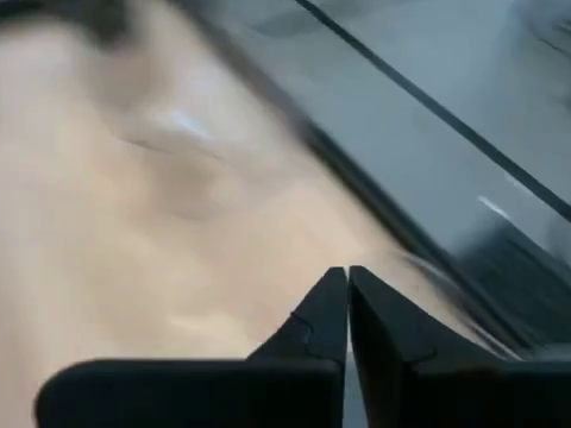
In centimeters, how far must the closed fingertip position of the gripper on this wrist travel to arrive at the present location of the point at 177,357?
23.6

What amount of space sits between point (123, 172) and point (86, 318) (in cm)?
15.7

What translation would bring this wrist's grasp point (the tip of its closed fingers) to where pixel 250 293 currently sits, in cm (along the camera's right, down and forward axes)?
(-4.6, 4.9, 22.3)

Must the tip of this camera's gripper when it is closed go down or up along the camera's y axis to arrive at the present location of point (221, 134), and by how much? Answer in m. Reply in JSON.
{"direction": "up", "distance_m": 0.109}

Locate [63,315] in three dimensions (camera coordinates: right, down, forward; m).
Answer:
(-0.181, 0.083, 0.322)

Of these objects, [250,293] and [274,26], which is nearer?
[250,293]

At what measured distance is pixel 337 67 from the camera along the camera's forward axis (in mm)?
1847

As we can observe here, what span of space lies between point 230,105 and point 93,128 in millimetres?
157

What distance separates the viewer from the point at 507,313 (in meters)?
0.299

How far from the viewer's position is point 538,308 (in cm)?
30.2

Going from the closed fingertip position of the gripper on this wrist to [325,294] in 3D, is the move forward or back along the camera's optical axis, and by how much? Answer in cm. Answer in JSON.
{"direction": "back", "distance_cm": 2.4}

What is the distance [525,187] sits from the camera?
141.7cm

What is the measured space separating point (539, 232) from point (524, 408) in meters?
1.544

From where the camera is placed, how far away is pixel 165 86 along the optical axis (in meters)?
0.491

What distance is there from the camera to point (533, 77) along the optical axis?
5.940 ft

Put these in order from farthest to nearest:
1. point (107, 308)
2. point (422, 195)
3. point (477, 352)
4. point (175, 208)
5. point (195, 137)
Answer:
point (422, 195), point (195, 137), point (175, 208), point (107, 308), point (477, 352)

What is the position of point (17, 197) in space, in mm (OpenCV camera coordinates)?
(-265, -16, 392)

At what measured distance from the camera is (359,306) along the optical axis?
3.28 inches

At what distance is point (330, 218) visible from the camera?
37.1cm

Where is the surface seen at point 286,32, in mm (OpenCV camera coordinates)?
(6, -957, 2022)

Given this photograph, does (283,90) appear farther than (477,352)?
Yes

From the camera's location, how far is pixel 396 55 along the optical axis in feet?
6.262

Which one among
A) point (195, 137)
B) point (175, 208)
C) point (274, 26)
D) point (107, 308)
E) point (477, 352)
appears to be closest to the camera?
point (477, 352)

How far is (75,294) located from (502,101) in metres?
1.903

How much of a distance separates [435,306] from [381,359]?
27.7cm

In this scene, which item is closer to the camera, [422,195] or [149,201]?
[149,201]

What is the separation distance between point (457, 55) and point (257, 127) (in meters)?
1.878
